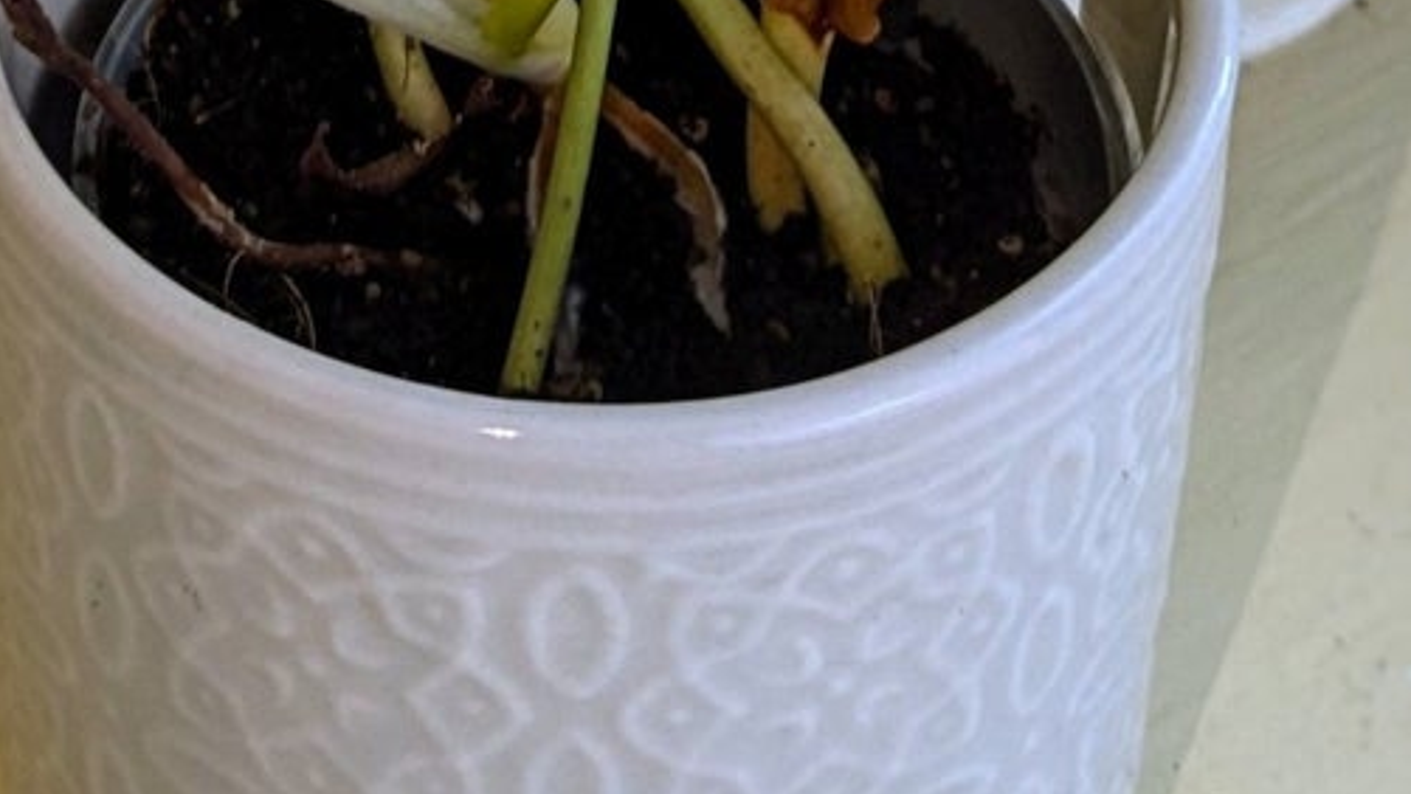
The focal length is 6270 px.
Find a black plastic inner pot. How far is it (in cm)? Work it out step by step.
Position in the image: (646, 288)
Edge pixels: (60, 156), (1130, 147)
Span in the image = √((1130 − 60)² + (156 − 147)²) = 1070 px
Actual span ≈ 7.6 cm
Depth = focal length × actual span / span in the image = 6270 × 7.6 / 1070 = 44.5 cm
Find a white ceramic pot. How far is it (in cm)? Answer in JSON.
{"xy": [564, 668], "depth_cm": 40.4}
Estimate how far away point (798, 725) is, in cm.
41.0
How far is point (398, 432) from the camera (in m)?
0.398
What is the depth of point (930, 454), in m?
0.402
